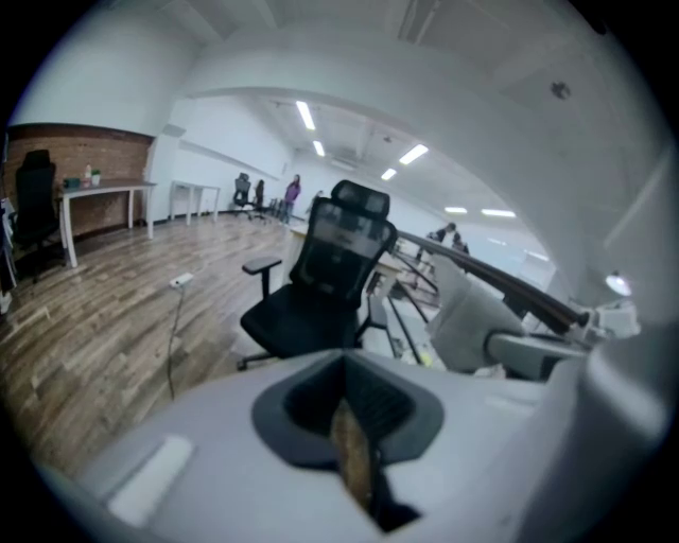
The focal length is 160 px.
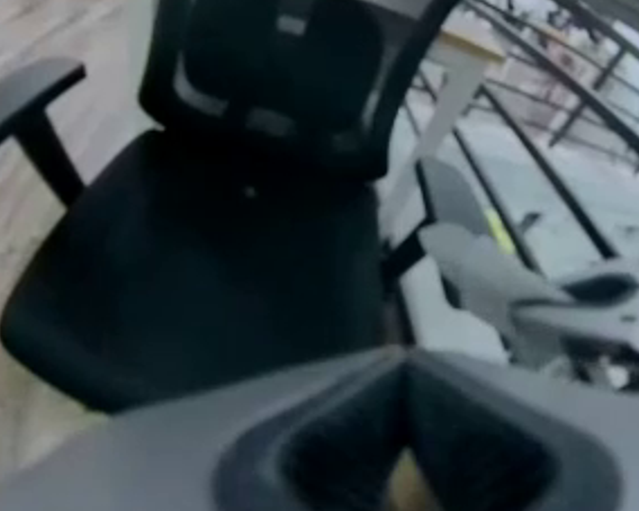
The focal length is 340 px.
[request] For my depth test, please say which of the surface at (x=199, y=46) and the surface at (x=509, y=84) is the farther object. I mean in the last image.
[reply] The surface at (x=509, y=84).
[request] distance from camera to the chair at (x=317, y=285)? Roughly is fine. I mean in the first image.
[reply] Approx. 3 feet.
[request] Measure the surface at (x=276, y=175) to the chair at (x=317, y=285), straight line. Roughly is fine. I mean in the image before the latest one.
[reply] Approx. 20 feet.
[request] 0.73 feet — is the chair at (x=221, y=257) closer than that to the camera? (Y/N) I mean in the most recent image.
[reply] N.
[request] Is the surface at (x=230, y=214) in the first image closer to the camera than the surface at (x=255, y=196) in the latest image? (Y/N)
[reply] N.
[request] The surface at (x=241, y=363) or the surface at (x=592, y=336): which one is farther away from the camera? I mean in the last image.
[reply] The surface at (x=241, y=363).
